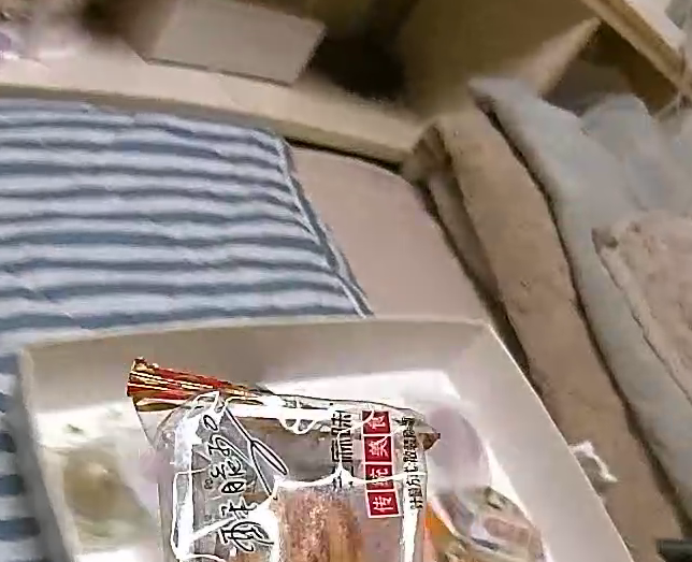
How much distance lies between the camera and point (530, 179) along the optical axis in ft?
1.986

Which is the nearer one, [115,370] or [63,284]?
[115,370]

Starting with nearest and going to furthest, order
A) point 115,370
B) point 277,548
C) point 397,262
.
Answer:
point 277,548, point 115,370, point 397,262

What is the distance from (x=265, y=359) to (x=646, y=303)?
357 millimetres

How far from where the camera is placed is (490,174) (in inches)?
24.02

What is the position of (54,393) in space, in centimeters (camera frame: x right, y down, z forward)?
(-12.1, 4.3, 26.3)

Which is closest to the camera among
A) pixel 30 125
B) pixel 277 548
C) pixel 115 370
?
pixel 277 548

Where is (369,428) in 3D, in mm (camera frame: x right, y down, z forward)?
(4, 25, 115)

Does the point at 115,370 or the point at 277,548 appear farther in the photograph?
the point at 115,370

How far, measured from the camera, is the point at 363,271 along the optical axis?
52.9 centimetres

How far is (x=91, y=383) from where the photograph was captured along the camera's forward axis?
0.904 ft

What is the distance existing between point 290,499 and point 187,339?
0.678ft

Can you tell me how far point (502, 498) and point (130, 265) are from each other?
0.813ft

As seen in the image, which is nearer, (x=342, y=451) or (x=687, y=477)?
(x=342, y=451)

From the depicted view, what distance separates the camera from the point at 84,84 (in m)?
0.472

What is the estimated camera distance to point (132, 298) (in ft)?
1.164

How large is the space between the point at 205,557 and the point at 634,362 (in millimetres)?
491

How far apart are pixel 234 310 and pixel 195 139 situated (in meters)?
0.160

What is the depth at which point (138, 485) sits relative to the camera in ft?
0.885

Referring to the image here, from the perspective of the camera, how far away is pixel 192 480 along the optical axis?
99 millimetres

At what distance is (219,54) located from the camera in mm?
592

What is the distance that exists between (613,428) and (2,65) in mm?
541

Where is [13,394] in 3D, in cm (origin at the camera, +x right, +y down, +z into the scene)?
(-14.5, 4.4, 27.1)
